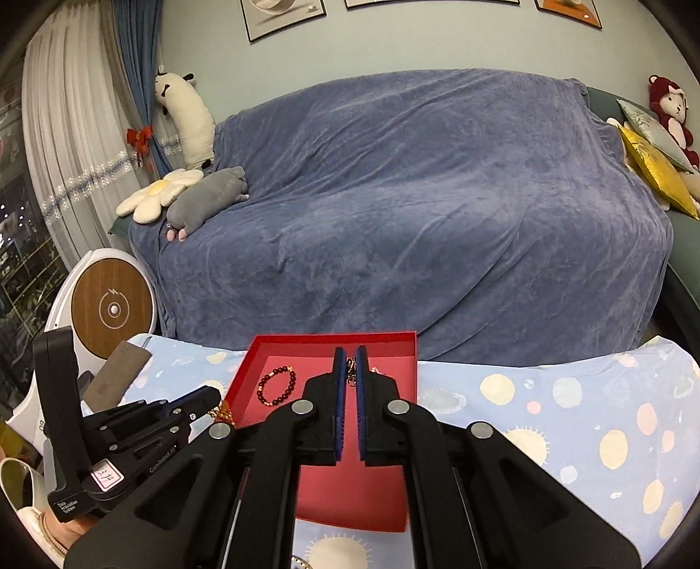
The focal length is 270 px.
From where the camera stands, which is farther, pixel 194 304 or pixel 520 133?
pixel 194 304

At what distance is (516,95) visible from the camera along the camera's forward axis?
799mm

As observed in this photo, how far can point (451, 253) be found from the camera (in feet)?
2.179

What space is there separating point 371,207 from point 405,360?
548mm

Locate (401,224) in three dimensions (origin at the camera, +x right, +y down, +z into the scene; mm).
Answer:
(138, -162, 707)

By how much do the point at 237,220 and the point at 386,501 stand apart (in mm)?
1015

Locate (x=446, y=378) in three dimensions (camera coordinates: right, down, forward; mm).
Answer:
(126, 122, 321)

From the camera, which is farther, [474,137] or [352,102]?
[352,102]

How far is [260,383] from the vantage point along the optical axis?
0.367m

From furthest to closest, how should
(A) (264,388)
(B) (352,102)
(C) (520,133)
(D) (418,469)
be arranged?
(B) (352,102)
(C) (520,133)
(A) (264,388)
(D) (418,469)

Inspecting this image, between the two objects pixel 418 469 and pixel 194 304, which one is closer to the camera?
pixel 418 469

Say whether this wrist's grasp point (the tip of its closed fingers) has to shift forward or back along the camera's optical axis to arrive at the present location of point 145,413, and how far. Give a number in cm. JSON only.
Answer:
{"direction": "forward", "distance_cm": 2.4}

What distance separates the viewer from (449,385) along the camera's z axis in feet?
1.019

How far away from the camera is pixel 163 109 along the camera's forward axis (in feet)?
4.145

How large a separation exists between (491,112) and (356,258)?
85.5 cm

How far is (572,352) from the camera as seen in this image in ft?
1.992

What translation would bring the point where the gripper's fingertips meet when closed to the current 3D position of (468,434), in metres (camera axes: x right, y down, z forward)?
(0.033, 0.007, -0.065)

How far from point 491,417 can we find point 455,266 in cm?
47.1

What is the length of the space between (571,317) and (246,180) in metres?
1.508

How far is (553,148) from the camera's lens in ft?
2.413

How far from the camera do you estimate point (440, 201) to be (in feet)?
2.404

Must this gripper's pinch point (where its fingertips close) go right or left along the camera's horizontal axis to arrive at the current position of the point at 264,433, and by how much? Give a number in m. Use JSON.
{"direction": "left", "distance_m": 0.025}

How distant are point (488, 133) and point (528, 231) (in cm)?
51.8

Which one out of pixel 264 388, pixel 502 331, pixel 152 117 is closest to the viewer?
pixel 264 388

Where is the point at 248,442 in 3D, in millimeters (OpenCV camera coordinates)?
(-31, 48, 67)

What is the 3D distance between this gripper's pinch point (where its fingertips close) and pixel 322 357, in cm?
27.5

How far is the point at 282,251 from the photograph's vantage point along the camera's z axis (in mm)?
813
